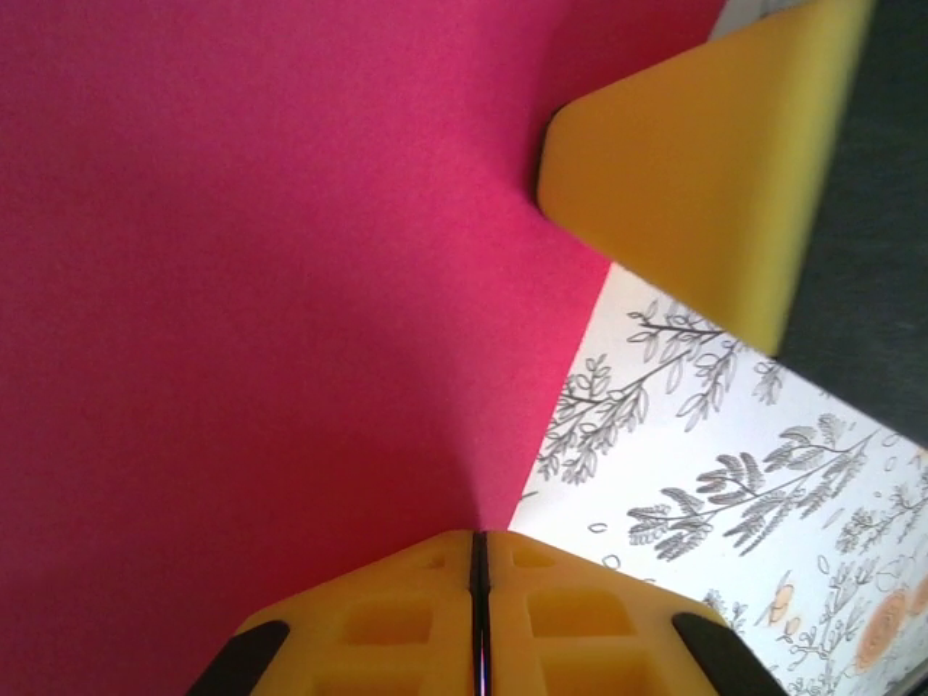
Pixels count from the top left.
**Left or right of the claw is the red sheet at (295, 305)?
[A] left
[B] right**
[A] left

